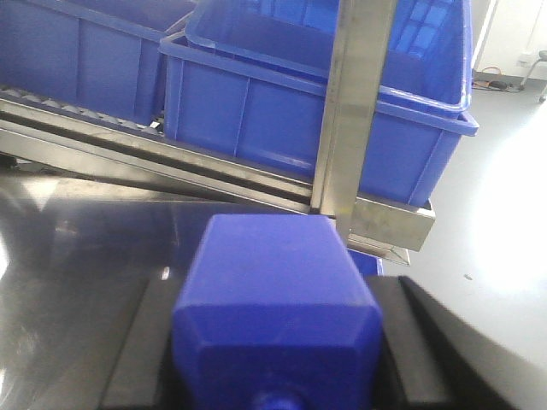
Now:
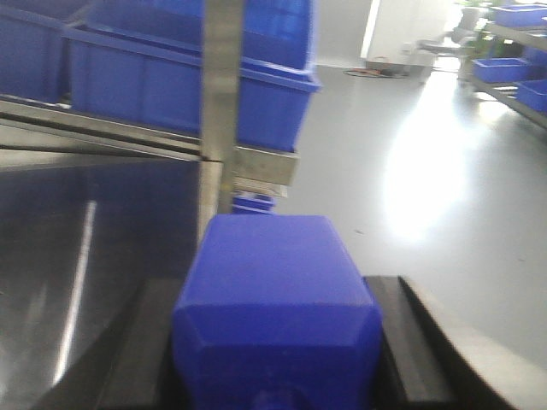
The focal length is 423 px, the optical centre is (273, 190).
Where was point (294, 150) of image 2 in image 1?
[429, 206]
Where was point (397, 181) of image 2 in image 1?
[513, 217]
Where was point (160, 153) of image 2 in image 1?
[260, 199]
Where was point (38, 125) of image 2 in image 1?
[126, 153]
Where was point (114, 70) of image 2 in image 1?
[216, 94]
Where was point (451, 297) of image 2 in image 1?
out of view
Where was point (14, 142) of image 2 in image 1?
[97, 172]
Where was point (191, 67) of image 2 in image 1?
[309, 95]
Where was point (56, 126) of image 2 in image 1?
[145, 157]
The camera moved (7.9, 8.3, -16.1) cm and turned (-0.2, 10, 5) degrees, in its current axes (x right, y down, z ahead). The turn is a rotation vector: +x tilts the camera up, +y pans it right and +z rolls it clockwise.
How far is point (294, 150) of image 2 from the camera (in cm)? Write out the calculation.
Match in image 1: (429, 206)
Lens distortion: small
With the camera's turn undone = (429, 206) rotated by (0.2, -10, -5) degrees = (350, 194)
Shift in x = 350 - 294 = 56 px
Pixels from centre = 350 - 273 = 77 px
Depth = (focal length · move right - pixels from centre · move ahead) / shift = (423 · 7.9 - 77 · (-16.1)) / 56 = (3341.7 - (-1239.7)) / 56 = 4581.4 / 56 = 81.8 cm
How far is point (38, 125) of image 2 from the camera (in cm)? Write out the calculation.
Match in image 1: (126, 153)
Lens distortion: small
With the camera's turn undone = (126, 153) rotated by (0.2, -10, -5) degrees = (34, 166)
Shift in y = 166 - 125 = 41 px
Pixels from centre = 166 - 190 = -24 px
Depth = (focal length · move down - pixels from centre · move ahead) / shift = (423 · 8.3 - (-24) · (-16.1)) / 41 = (3510.9 - 386.4) / 41 = 3124.5 / 41 = 76.2 cm
